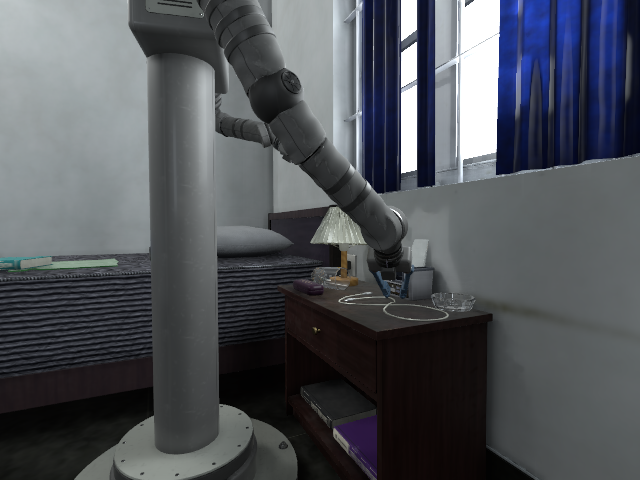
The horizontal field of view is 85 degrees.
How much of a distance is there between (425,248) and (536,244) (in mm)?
317

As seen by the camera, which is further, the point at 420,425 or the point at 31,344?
the point at 31,344

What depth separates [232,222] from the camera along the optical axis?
7.252ft

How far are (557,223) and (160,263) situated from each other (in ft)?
2.726

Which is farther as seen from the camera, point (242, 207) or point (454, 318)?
point (242, 207)

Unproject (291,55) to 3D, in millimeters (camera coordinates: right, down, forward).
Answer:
(-160, -1039, 1974)

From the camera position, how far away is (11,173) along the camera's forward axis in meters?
1.740

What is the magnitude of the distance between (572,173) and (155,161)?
0.850 m

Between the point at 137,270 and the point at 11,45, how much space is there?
4.977 feet

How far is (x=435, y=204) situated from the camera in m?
0.985

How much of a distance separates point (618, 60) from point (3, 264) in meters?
1.660

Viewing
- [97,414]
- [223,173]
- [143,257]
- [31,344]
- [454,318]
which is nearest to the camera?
[454,318]

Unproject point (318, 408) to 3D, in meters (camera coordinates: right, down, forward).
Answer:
(-0.005, 0.519, 1.080)

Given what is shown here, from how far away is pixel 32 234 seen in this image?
5.850 ft

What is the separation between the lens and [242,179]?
2229 mm

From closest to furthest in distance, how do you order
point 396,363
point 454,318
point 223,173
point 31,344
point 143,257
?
1. point 396,363
2. point 454,318
3. point 31,344
4. point 143,257
5. point 223,173

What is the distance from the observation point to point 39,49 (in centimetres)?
177.3

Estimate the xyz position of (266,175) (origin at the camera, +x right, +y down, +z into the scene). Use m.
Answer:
(-0.350, -0.422, 2.295)

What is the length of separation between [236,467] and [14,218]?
5.777 ft

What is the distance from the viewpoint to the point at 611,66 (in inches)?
24.42

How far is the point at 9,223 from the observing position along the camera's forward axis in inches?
68.62

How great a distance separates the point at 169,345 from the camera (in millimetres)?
782
